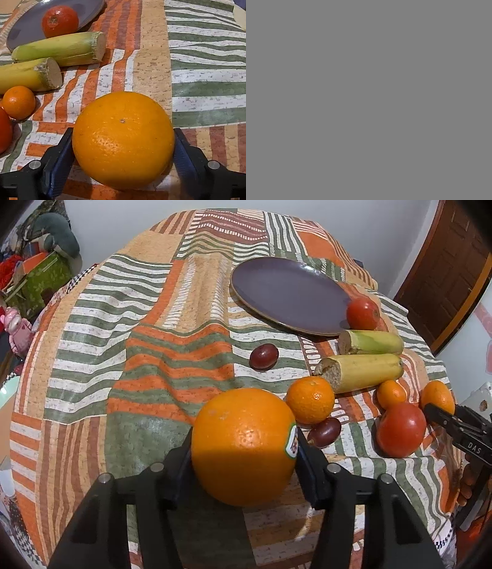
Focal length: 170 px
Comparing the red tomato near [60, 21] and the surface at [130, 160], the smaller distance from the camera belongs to the surface at [130, 160].
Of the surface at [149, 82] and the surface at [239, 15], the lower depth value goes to the surface at [149, 82].
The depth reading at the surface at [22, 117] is 13.9 centimetres.
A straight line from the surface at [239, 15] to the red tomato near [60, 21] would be 29.2 centimetres long.
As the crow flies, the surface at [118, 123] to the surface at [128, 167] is 2.4 centimetres.
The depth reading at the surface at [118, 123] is 9.0 centimetres.
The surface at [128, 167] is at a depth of 8.3 centimetres.
